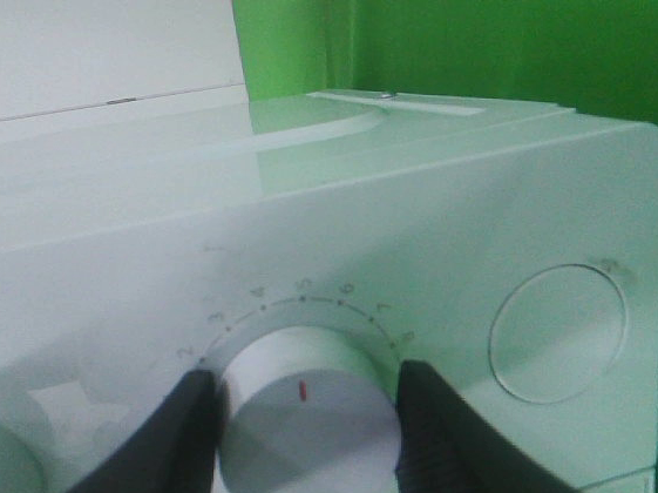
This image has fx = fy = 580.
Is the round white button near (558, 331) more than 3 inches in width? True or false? false
